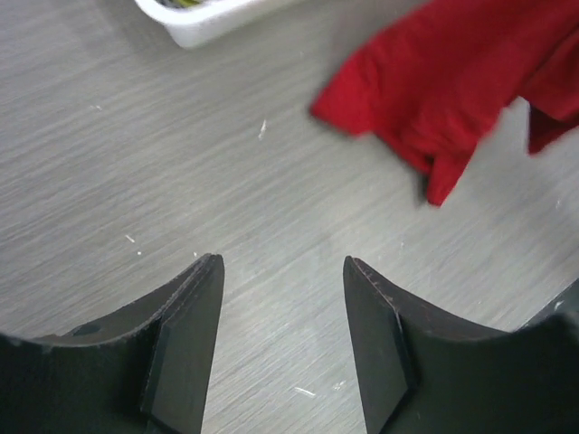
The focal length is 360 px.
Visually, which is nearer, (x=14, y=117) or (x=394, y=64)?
(x=14, y=117)

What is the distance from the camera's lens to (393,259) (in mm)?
422

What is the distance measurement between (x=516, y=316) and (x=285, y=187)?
33.6cm

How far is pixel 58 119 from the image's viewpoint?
0.364 m

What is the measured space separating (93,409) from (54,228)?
0.356 m

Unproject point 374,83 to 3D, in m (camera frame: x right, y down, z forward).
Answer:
(0.099, -0.160, 0.419)

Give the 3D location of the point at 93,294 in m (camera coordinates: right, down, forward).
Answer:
(-0.194, 0.074, 0.347)

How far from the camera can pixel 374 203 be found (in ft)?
1.402

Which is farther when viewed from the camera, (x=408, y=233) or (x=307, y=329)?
(x=408, y=233)

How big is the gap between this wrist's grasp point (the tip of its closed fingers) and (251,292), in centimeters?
24.2

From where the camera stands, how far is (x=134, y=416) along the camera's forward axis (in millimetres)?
68

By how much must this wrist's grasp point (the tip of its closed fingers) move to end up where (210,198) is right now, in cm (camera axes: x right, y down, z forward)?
(-8.4, -4.0, 23.7)

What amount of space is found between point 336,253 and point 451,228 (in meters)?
0.157

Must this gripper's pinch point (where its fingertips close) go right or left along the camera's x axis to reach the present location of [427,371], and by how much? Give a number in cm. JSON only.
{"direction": "right", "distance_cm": 2.9}

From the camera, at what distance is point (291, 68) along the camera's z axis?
43.1 centimetres

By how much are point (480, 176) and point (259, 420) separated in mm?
401

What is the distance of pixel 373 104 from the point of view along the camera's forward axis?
424 millimetres

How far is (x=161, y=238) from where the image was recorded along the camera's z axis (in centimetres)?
36.9

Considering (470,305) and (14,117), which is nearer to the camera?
(14,117)

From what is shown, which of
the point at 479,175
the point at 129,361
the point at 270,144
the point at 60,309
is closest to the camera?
the point at 129,361

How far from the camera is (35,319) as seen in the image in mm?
333

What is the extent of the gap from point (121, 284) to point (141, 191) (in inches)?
3.83

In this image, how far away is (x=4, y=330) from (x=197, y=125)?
273mm

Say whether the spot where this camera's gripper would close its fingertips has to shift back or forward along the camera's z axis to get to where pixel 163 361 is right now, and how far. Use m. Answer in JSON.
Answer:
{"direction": "back", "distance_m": 0.072}

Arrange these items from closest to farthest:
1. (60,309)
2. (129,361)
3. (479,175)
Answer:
1. (129,361)
2. (60,309)
3. (479,175)

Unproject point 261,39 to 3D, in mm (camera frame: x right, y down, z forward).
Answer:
(-36, -217, 427)

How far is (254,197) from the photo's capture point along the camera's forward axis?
397 mm
